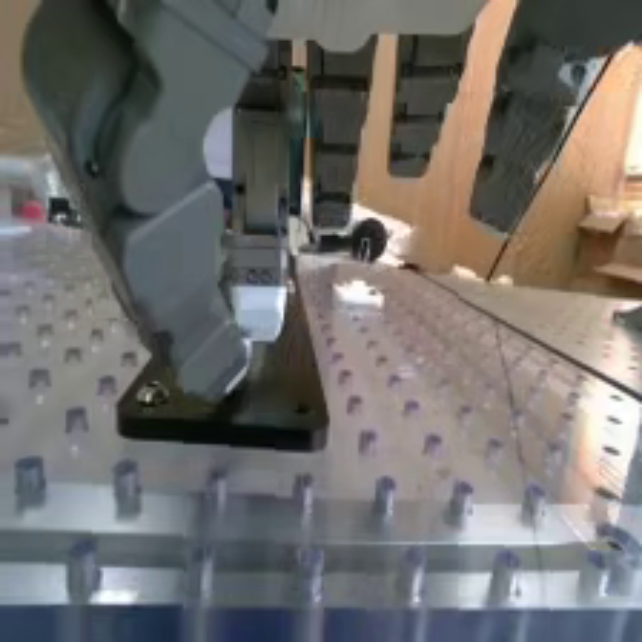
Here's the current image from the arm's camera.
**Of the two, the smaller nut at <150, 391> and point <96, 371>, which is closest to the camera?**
the smaller nut at <150, 391>

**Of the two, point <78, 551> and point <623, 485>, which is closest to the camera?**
point <78, 551>

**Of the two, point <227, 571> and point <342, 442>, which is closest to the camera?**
point <227, 571>

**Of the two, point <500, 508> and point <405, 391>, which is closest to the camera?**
point <500, 508>

